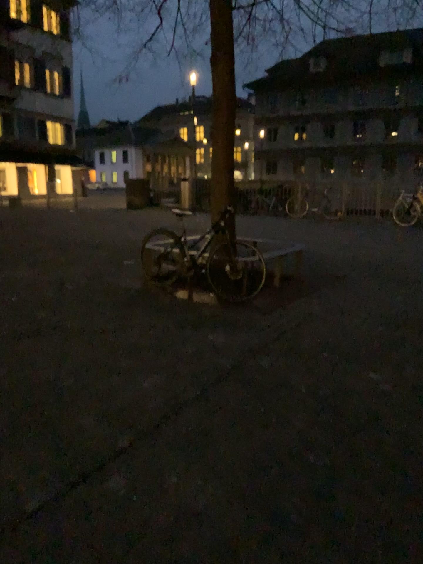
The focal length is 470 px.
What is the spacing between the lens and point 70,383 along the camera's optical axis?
2977 millimetres

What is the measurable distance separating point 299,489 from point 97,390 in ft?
4.64

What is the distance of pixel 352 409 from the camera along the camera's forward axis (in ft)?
9.04

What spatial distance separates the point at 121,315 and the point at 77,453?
2271 mm

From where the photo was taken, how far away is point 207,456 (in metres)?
2.25

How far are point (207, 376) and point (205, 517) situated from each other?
53.3 inches

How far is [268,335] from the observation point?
406 centimetres

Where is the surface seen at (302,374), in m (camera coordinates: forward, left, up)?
(3.25, -0.63, -0.68)

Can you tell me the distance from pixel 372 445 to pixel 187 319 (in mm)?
2311

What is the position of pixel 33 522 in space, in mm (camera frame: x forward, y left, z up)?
(1784, 674, -935)

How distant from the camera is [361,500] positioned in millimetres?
1959

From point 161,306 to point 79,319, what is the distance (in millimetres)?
860

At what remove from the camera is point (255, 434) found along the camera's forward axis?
2455mm

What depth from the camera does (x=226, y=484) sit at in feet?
6.67

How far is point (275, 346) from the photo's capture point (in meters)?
3.80

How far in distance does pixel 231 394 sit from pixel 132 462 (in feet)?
2.94

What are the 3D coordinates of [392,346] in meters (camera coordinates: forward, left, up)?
(3.87, -1.49, -0.58)

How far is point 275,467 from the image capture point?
217 cm
